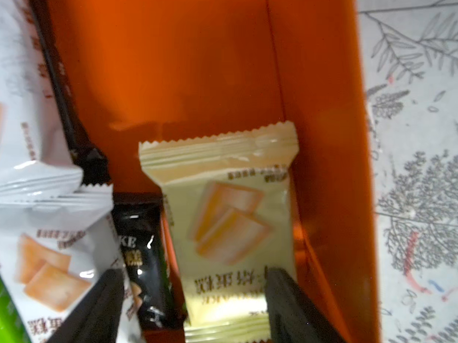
Could you tell me the side and height adjustment to line the gripper up with the white cookie packet at [50, 241]? Roughly is fine. Reply in plain English.
You'd go 49 millimeters to the left and 21 millimeters up.
Are the gripper fingertips closer than 60 millimeters to the orange storage box at [203, 21]?
no
